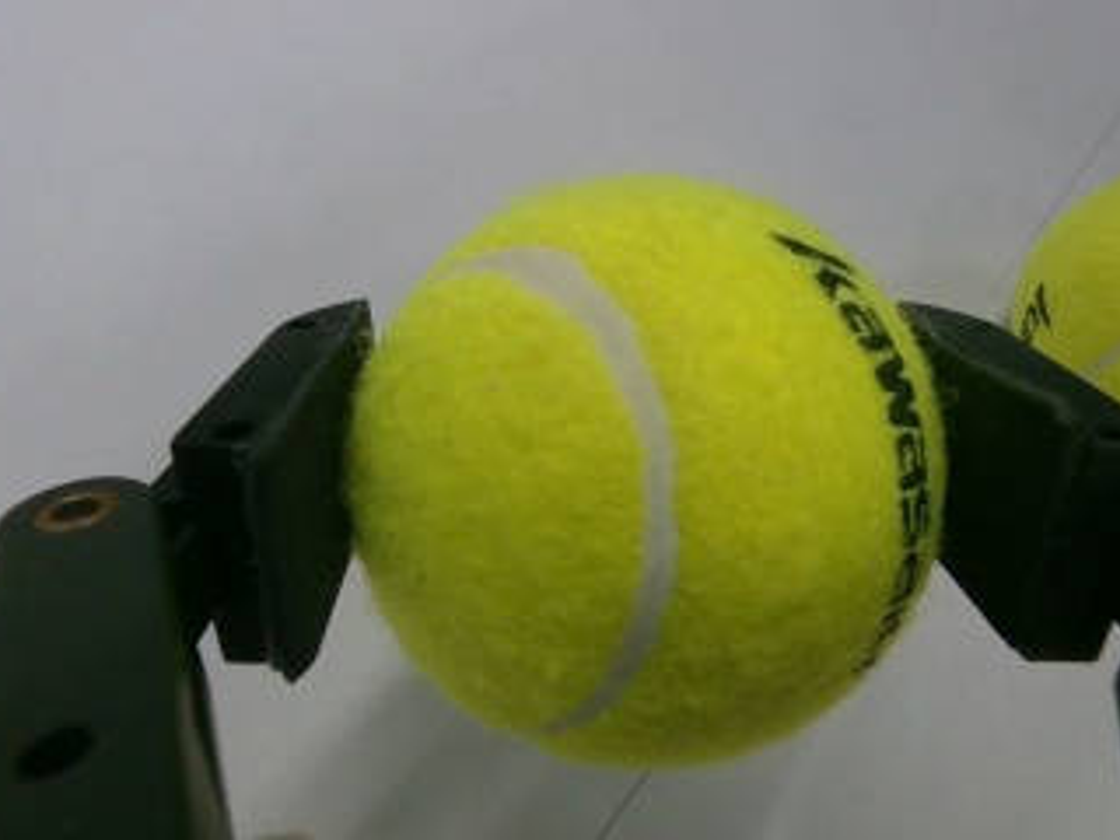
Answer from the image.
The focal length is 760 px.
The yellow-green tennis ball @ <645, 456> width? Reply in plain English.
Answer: The yellow-green tennis ball @ <645, 456> measures 6.4cm across.
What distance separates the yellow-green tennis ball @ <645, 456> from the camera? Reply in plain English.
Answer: In camera coordinates, the yellow-green tennis ball @ <645, 456> has a depth of 7.2cm.
